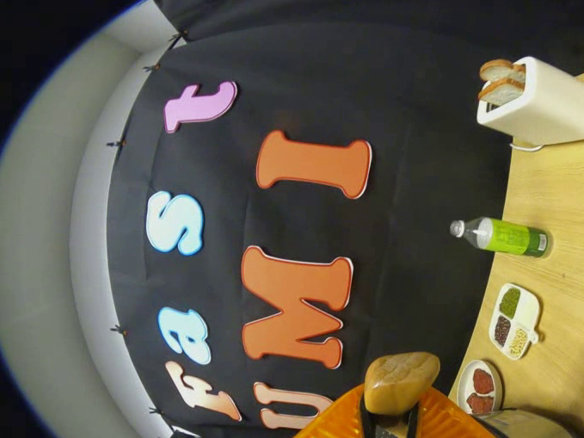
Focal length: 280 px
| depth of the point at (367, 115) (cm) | 65 |
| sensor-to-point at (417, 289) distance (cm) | 64 |
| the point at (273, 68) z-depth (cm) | 72 |
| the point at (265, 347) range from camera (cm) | 76 |
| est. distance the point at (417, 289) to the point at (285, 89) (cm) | 73 |
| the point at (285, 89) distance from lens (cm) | 70 |
